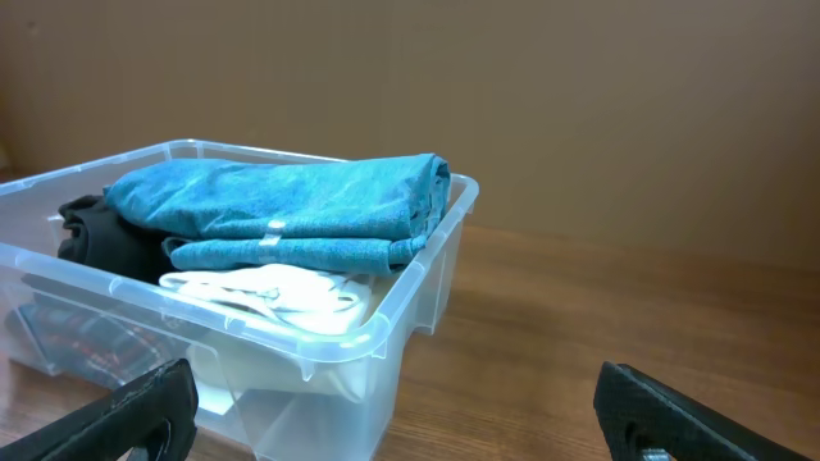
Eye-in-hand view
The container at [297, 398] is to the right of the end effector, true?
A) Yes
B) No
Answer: B)
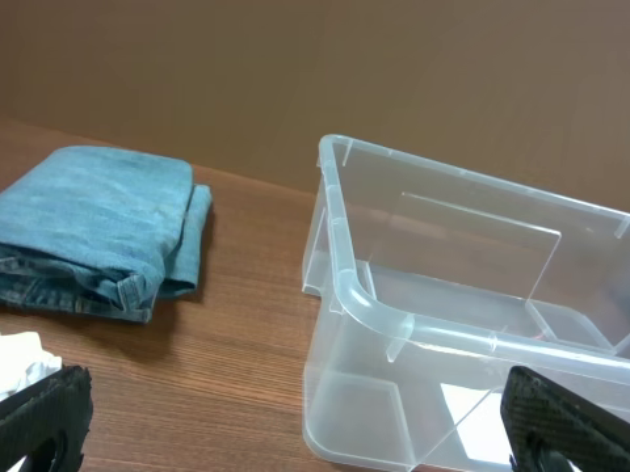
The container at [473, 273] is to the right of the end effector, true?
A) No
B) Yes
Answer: B)
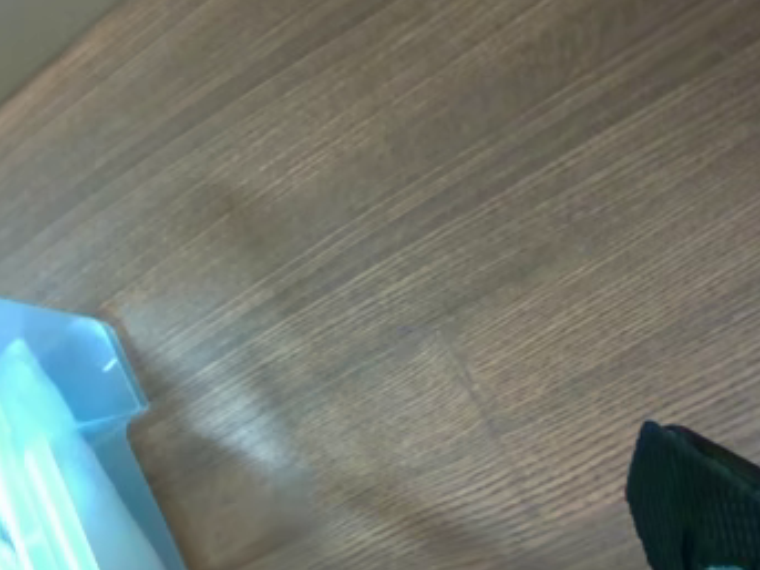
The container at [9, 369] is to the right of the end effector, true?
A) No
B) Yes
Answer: A)
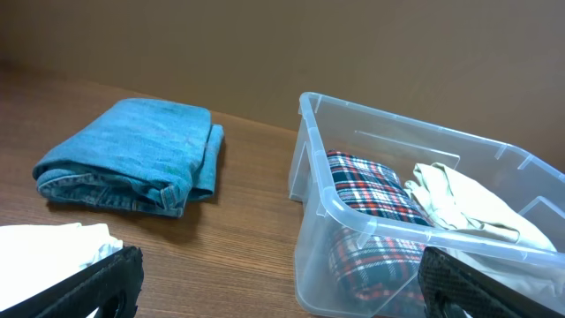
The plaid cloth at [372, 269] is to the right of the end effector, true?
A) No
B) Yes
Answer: B)
